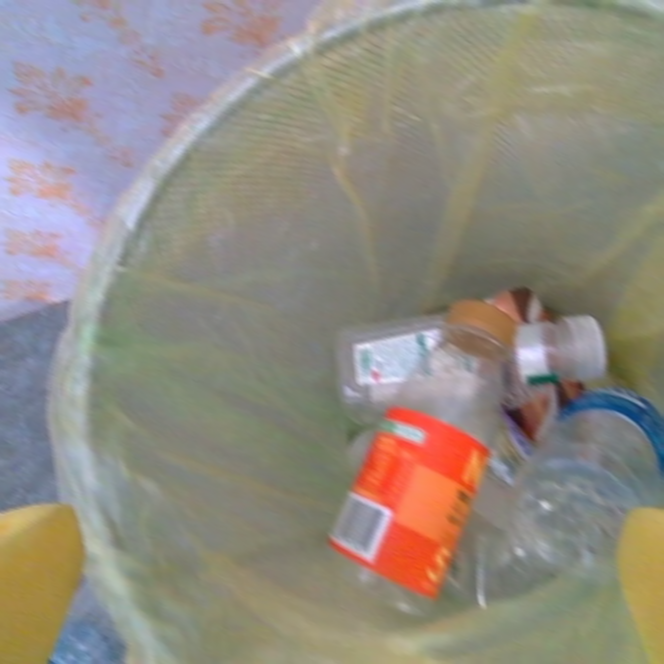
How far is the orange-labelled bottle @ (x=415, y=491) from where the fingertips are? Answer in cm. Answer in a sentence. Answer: The orange-labelled bottle @ (x=415, y=491) lies roughly 16.8 cm from the fingertips.
